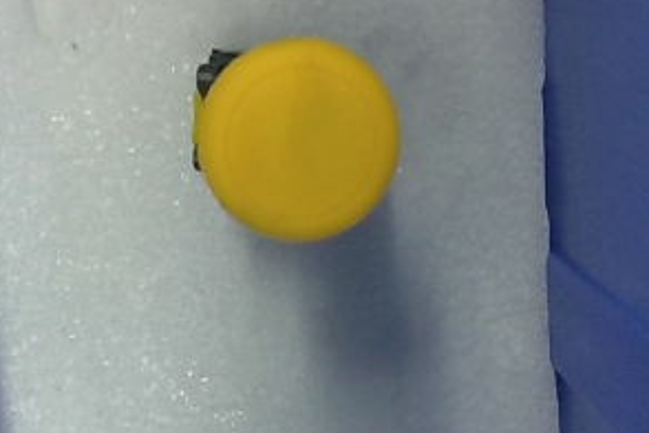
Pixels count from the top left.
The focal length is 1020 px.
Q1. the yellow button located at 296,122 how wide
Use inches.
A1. 1.5 inches

